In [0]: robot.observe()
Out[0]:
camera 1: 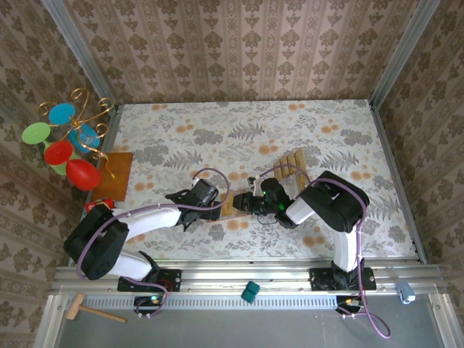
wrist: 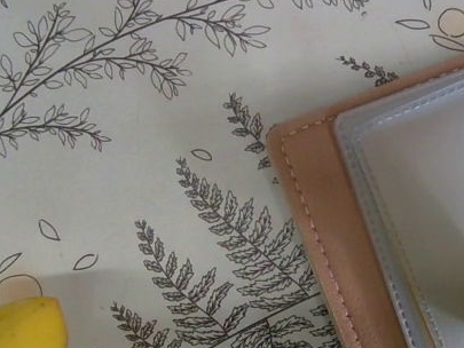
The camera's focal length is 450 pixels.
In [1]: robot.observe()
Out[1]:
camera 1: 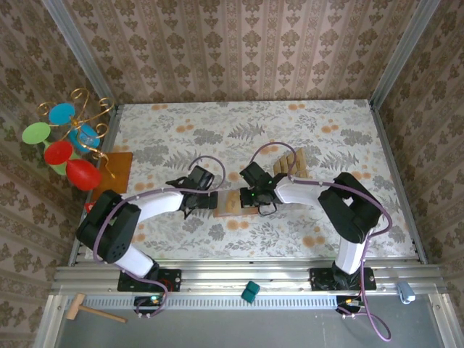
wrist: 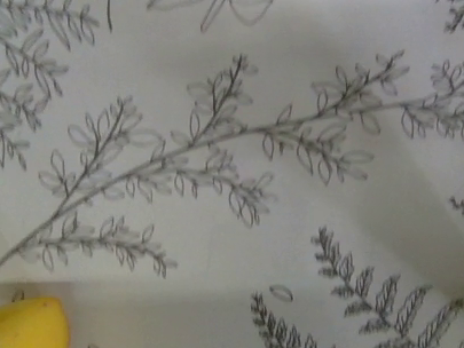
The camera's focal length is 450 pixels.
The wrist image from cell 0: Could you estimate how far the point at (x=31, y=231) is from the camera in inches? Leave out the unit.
4.6

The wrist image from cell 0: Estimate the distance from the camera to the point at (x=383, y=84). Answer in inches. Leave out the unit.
4.0

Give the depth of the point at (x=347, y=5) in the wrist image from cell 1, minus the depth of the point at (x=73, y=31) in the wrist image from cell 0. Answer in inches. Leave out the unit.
-1.0

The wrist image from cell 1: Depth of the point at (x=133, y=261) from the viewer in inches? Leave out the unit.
3.9

